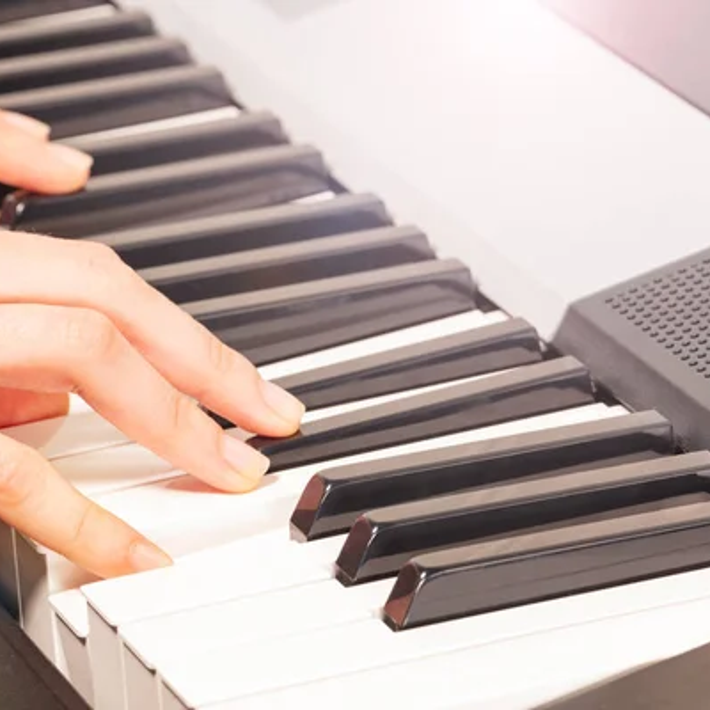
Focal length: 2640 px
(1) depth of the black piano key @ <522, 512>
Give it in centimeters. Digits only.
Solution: 56.4
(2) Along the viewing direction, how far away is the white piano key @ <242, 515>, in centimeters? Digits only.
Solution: 57.7
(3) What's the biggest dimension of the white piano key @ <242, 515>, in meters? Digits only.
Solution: 0.132
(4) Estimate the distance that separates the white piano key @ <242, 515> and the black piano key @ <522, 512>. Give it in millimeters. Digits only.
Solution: 61
